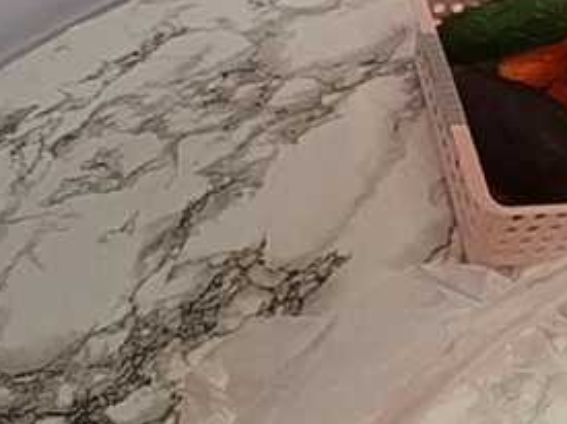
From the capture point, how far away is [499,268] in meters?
0.447

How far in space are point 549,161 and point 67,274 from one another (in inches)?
12.69

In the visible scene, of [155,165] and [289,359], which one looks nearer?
[289,359]

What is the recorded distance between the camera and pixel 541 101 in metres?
0.436

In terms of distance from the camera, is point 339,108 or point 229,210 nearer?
point 229,210

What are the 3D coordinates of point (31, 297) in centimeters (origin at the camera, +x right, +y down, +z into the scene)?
(-16.9, 5.6, 44.3)

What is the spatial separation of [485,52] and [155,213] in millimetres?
268

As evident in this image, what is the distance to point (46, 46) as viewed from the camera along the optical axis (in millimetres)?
577

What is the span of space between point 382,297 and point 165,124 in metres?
0.210

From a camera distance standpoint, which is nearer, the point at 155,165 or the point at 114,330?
the point at 114,330

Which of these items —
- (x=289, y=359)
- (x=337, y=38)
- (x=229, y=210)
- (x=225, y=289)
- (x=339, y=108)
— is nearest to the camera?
(x=289, y=359)

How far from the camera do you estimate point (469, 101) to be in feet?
1.498

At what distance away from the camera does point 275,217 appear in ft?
1.555

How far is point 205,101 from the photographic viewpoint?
20.94 inches

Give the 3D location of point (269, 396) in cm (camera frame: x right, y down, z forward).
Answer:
(-0.8, 10.9, 40.3)

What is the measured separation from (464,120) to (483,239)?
72mm

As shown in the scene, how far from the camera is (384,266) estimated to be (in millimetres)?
452

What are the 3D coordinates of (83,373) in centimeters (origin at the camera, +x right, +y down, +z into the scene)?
(-12.5, 10.1, 41.4)

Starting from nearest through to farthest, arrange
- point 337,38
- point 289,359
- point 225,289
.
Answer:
1. point 289,359
2. point 225,289
3. point 337,38

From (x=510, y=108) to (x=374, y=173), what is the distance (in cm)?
10.9

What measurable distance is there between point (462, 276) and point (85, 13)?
40.2 cm

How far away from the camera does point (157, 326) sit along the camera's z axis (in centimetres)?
43.1

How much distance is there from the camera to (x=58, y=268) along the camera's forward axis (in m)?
0.455
